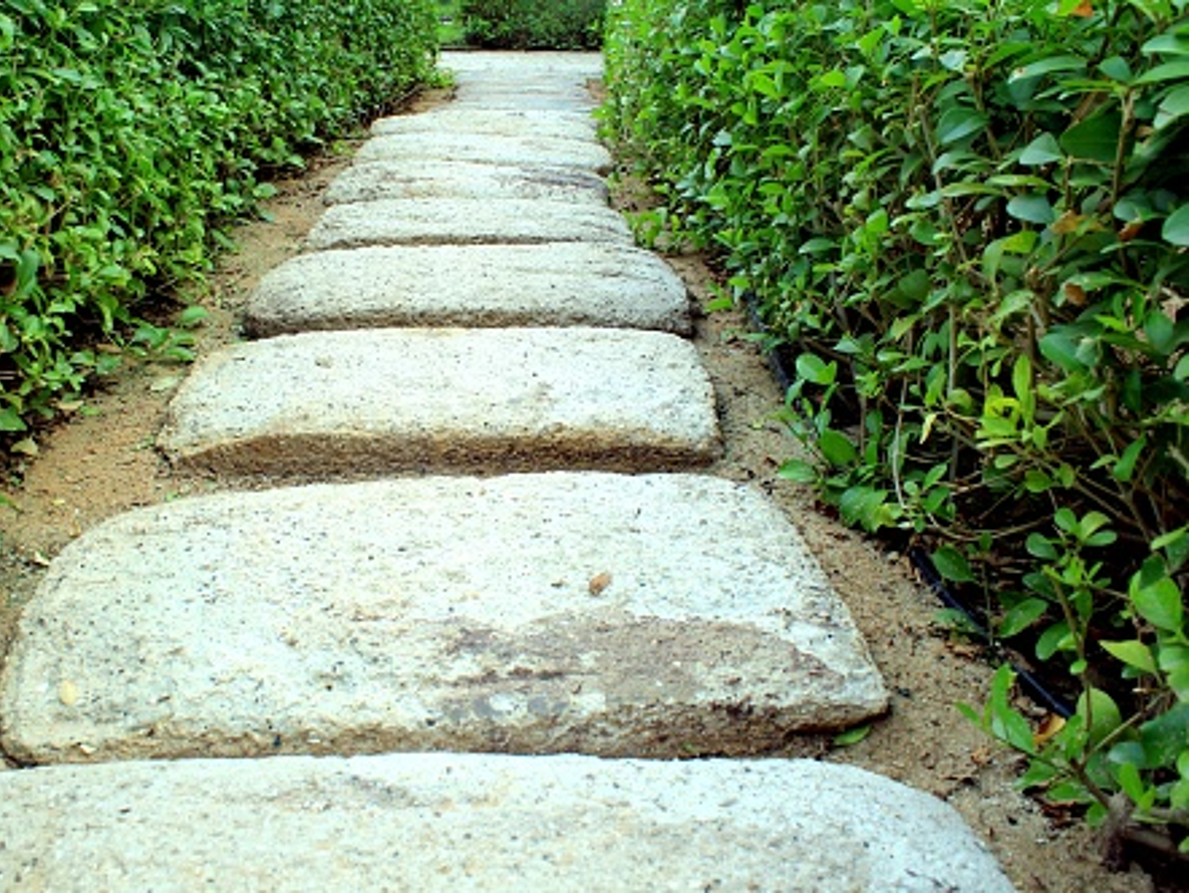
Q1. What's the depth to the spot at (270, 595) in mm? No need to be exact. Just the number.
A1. 1237

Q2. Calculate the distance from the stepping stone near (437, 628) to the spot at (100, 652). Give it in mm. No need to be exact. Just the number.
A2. 240

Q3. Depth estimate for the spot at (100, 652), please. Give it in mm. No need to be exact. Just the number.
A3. 1183

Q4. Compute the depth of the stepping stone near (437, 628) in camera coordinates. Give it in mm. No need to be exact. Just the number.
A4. 1198

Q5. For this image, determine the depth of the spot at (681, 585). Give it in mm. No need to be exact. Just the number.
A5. 1242

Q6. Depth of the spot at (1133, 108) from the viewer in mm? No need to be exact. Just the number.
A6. 1000

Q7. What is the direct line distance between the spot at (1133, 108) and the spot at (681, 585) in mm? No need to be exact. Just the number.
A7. 461

